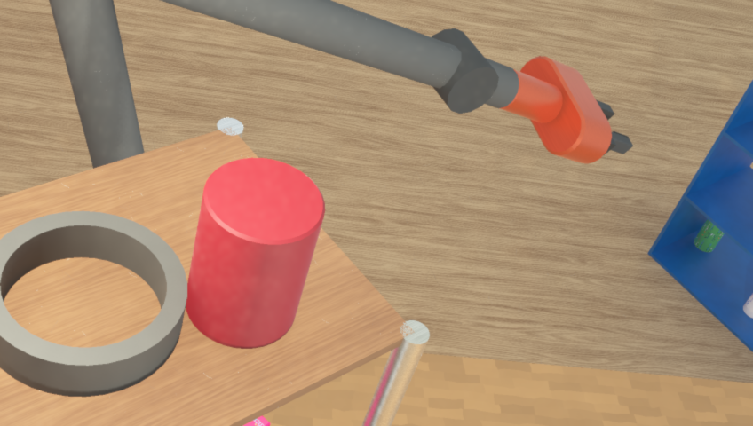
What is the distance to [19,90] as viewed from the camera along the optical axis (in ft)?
8.11

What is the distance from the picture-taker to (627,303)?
96.27 inches

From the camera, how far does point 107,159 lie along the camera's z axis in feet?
2.81

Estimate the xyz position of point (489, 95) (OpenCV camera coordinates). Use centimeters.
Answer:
(11.0, -11.4, 102.8)

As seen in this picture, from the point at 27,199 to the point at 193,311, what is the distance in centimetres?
11.6

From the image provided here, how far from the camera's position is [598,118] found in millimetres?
1122

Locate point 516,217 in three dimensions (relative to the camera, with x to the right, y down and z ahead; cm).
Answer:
(34.0, 1.2, 256.8)

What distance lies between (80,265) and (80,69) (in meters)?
0.29

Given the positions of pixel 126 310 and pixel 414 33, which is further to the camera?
pixel 414 33

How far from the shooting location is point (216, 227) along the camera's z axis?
1.559 ft

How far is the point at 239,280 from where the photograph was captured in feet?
1.60

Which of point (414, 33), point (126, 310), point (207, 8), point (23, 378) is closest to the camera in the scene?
point (23, 378)

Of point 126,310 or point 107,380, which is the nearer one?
point 107,380

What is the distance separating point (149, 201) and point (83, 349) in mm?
127

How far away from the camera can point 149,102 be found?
2549mm

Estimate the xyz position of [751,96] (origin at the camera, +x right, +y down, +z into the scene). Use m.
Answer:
(0.803, -0.250, 2.263)

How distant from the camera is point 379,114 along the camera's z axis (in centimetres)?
272.7

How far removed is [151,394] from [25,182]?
6.225 feet

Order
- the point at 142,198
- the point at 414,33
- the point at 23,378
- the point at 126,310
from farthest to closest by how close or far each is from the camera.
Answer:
the point at 414,33, the point at 142,198, the point at 126,310, the point at 23,378

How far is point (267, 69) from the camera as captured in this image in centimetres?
275.0

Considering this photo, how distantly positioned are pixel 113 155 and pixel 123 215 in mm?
298

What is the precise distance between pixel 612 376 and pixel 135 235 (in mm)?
987

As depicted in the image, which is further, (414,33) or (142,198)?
(414,33)
